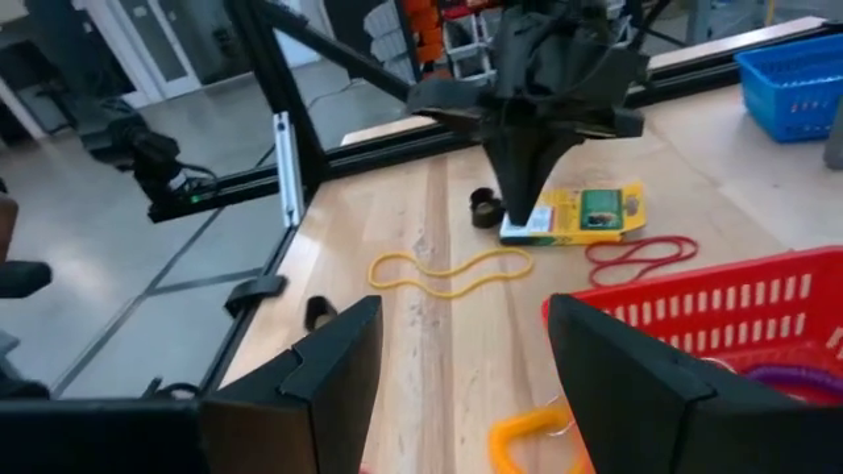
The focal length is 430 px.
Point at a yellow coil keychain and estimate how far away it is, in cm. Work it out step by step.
Location: (385, 285)
Endpoints: (368, 277), (531, 271)
Span in pixels = sqrt((531 - 368)**2 + (277 - 271)**2) = 163 px
Real span ~ 14.7 cm
Depth = focal length * real span / span in pixels = 430 * 14.7 / 163 = 38.8 cm
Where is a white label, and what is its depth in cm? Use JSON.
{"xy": [540, 224], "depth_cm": 37.6}
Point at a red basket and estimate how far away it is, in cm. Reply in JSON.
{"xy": [747, 314], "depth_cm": 22.6}
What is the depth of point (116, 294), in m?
2.30
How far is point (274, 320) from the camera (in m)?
0.38
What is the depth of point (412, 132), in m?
0.61
